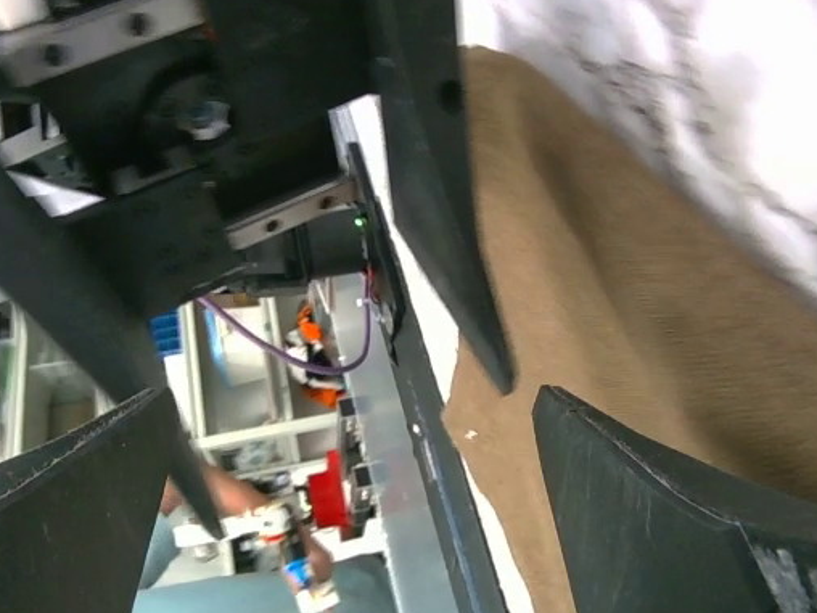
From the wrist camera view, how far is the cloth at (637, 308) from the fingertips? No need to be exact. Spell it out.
Ten centimetres.
